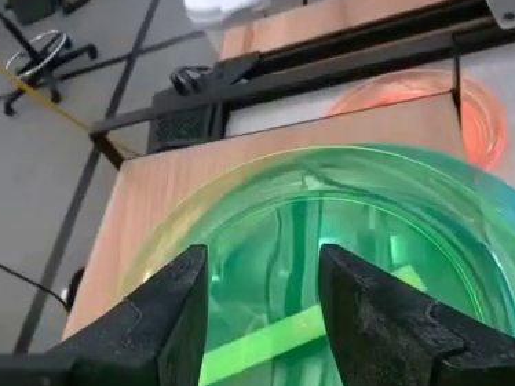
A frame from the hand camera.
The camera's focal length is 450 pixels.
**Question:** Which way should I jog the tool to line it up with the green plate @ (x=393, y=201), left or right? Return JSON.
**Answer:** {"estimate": "right"}

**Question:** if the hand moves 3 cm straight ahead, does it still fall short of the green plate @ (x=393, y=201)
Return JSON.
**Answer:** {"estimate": true}

